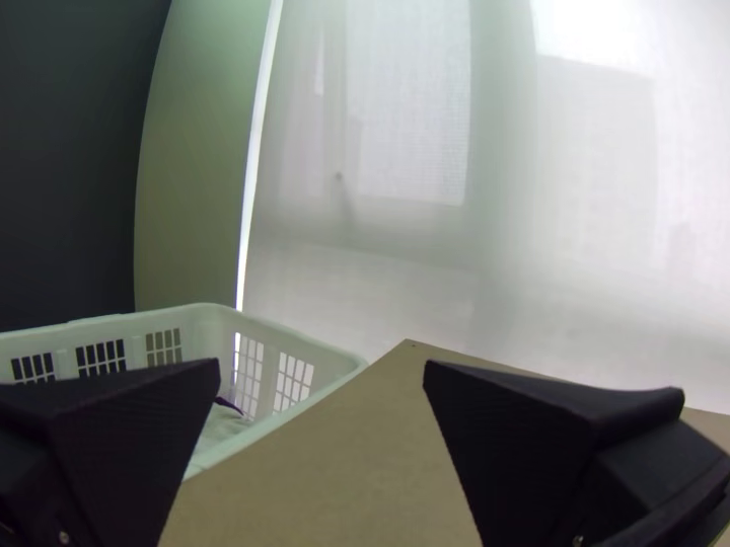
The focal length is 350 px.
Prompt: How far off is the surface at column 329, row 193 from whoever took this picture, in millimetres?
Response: 685

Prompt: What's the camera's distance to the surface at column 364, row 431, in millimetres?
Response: 327

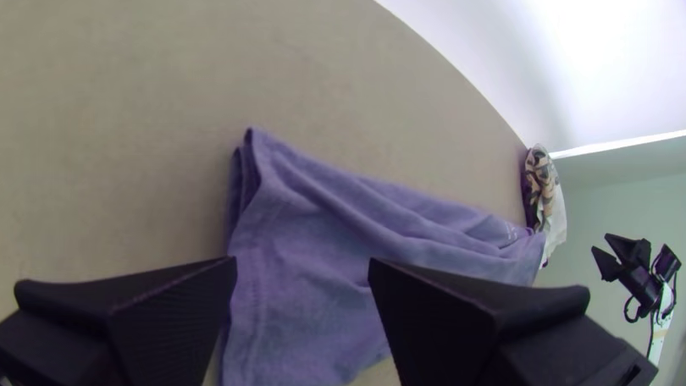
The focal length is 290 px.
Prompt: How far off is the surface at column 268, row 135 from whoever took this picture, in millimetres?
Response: 187

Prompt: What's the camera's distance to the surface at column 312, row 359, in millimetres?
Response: 191

